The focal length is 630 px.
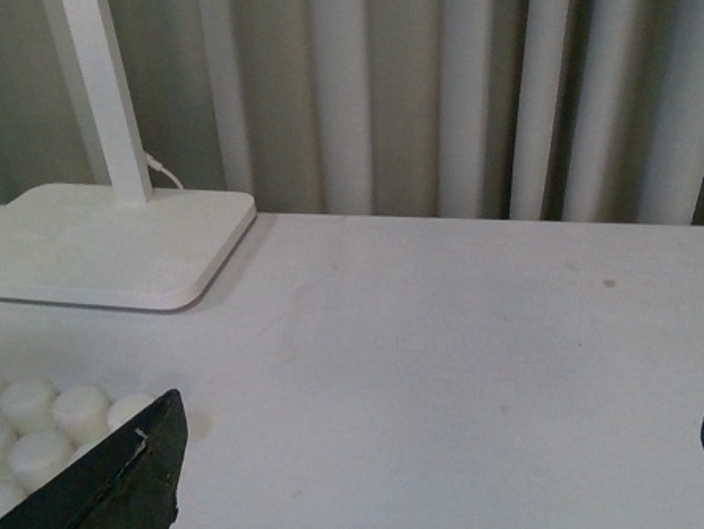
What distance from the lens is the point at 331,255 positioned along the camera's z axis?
48.4 cm

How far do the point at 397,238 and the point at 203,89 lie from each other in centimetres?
22.7

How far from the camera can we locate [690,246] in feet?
1.574

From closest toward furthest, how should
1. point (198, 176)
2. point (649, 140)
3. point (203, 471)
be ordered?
point (203, 471)
point (649, 140)
point (198, 176)

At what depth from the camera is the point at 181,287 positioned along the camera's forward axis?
419mm

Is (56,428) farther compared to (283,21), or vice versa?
(283,21)

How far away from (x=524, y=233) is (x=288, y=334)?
0.221 metres

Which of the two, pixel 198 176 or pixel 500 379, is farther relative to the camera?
pixel 198 176

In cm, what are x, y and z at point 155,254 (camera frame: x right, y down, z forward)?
(-14.1, -0.7, 45.9)

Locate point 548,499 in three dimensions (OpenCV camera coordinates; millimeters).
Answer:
(90, 108, 284)

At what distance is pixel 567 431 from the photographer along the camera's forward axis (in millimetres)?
320

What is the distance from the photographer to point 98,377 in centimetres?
36.8

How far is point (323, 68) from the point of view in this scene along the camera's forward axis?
520mm

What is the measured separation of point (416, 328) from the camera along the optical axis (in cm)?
39.9

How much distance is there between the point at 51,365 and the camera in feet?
1.246

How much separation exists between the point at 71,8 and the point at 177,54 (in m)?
0.121

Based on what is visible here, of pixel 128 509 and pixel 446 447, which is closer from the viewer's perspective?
pixel 128 509

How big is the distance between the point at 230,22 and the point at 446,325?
11.83 inches

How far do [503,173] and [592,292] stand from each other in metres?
0.163

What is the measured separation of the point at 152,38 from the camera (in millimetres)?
554

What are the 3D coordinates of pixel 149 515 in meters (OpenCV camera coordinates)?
(-0.028, 0.034, 0.087)

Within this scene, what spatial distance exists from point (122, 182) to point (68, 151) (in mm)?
130

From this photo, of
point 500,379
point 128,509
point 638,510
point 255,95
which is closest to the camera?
point 128,509
